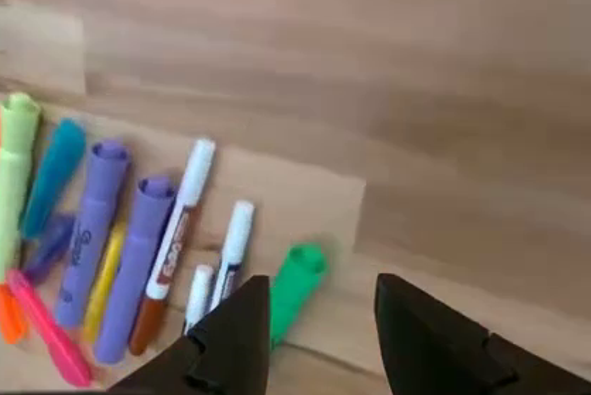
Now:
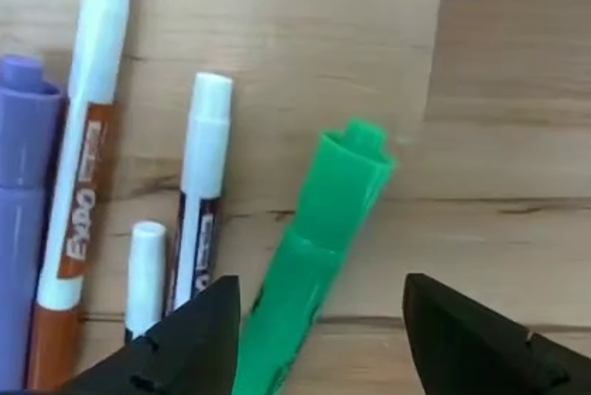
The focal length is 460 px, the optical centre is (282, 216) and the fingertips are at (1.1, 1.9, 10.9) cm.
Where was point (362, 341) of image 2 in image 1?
[307, 362]
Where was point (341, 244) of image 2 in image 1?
[290, 305]
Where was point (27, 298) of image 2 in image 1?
[140, 289]
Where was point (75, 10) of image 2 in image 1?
[186, 160]
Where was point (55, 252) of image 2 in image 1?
[157, 270]
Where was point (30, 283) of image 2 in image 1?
[143, 282]
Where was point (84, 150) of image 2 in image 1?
[178, 226]
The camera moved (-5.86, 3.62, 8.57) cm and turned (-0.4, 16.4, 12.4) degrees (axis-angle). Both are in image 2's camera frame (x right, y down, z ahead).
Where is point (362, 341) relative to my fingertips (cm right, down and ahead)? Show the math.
Match in image 1: (307, 362)
Lens distortion: small
Corrected for the turn = (307, 362) rotated by (0.4, -16.4, -12.4) degrees = (206, 366)
Shift in x = 206 − 362 = -156 px
Pixels from centre = 206 − 282 = -76 px
Depth = (focal length × move right − pixels from centre × move ahead) ÷ shift = (460 × (-5.86) − (-76) × 8.57) ÷ (-156) = (-2695.6 − (-651.32)) ÷ (-156) = -2044.28 ÷ (-156) = 13.1 cm
Right of the camera = (x − centre x) × depth ÷ focal length = (362 − 282) × 13.1 ÷ 460 = 2.3 cm
Down from the camera = (y − centre y) × depth ÷ focal length = (341 − 216) × 13.1 ÷ 460 = 3.6 cm
Offset = (right, down, depth) − fingertips = (2.3, 3.6, 13.1) − (1.1, 1.9, 10.9) = (1.2, 1.7, 2.2) cm
Between the fingers? no
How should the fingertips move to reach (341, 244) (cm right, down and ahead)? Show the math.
Match in image 1: (290, 305)
Lens distortion: small
Corrected for the turn = (290, 305) rotated by (0.4, -16.4, -12.4) degrees = (176, 315)
Shift in x = 176 − 341 = -165 px
Pixels from centre = 176 − 282 = -106 px
Depth = (focal length × move right − pixels from centre × move ahead) ÷ shift = (460 × (-5.86) − (-106) × 8.57) ÷ (-165) = (-2695.6 − (-908.42)) ÷ (-165) = -1787.18 ÷ (-165) = 10.8 cm
Right of the camera = (x − centre x) × depth ÷ focal length = (341 − 282) × 10.8 ÷ 460 = 1.4 cm
Down from the camera = (y − centre y) × depth ÷ focal length = (244 − 216) × 10.8 ÷ 460 = 0.7 cm
Offset = (right, down, depth) − fingertips = (1.4, 0.7, 10.8) − (1.1, 1.9, 10.9) = (0.3, -1.2, -0.1) cm
Between the fingers? maybe
